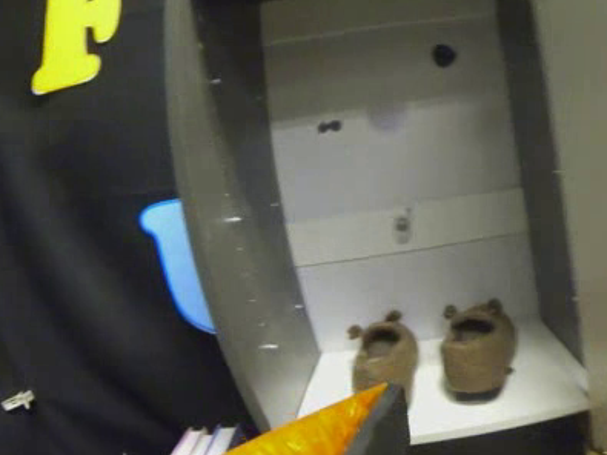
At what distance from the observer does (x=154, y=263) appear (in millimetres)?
876

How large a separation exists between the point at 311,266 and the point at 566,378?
1.268ft

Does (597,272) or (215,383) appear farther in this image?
(215,383)

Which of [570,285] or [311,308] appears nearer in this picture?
[570,285]

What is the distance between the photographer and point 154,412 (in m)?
0.90

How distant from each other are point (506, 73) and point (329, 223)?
1.140ft

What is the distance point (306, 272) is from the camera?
73.2 centimetres

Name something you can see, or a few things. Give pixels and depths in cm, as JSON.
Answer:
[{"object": "cabinet", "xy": [228, 217], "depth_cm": 51.8}, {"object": "white bottom shelf", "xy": [518, 403], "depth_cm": 46.5}]

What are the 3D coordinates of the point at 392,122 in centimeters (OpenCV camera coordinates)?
(11.8, -16.4, 67.0)

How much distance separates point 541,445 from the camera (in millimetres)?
628

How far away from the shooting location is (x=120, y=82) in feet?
2.78

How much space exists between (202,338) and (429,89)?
61.2cm

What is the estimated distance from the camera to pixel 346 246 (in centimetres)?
71.5

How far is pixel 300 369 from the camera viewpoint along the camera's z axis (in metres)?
0.63

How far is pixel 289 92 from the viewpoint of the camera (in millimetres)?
686

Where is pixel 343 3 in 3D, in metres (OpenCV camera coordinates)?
(0.032, -0.352, 0.648)

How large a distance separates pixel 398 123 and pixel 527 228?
25.1 centimetres

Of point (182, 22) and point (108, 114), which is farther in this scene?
point (108, 114)
